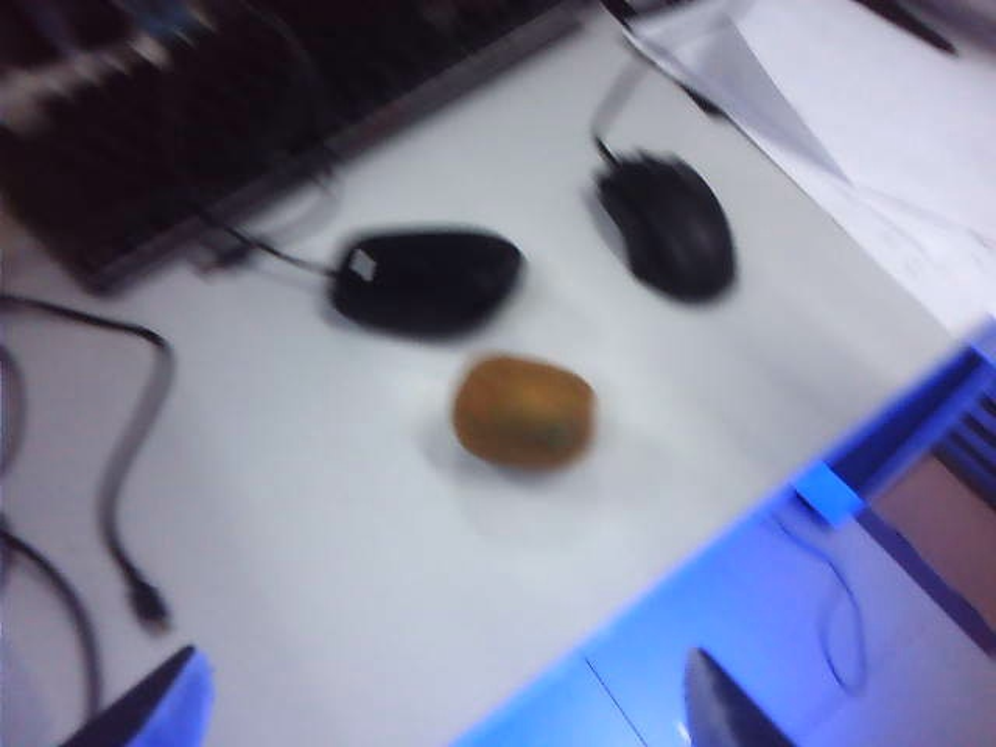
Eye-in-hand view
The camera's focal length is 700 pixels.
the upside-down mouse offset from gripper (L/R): Left by 4cm
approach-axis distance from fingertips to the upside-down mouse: 29cm
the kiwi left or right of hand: Right
